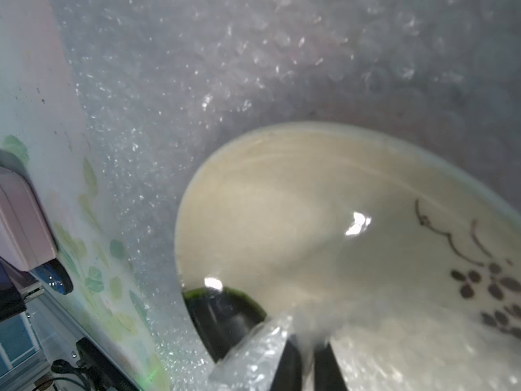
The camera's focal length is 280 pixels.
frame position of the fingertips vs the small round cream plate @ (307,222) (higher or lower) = lower
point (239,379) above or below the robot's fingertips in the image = below
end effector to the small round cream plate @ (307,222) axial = 0.5 inches
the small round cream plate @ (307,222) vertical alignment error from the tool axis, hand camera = 1.5 inches up
